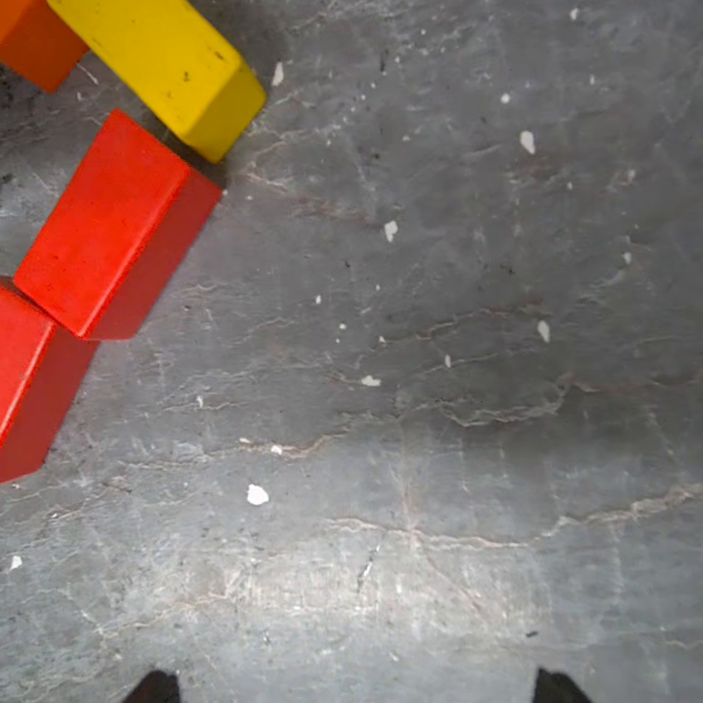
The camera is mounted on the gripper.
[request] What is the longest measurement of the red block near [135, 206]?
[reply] Along its longest axis, the red block near [135, 206] measures 5.9 cm.
